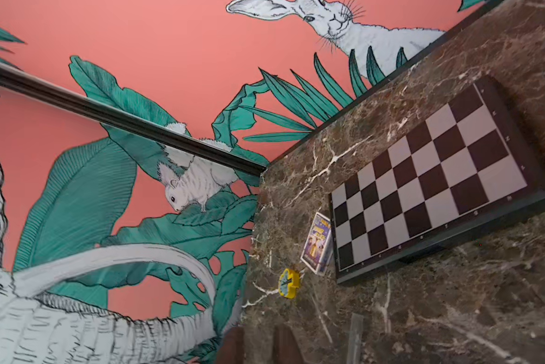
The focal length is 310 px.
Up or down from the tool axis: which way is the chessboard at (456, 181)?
down

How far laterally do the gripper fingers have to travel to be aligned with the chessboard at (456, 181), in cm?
21.2 cm right

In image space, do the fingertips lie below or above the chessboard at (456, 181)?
below

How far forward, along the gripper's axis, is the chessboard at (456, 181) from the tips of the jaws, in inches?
8.9 in

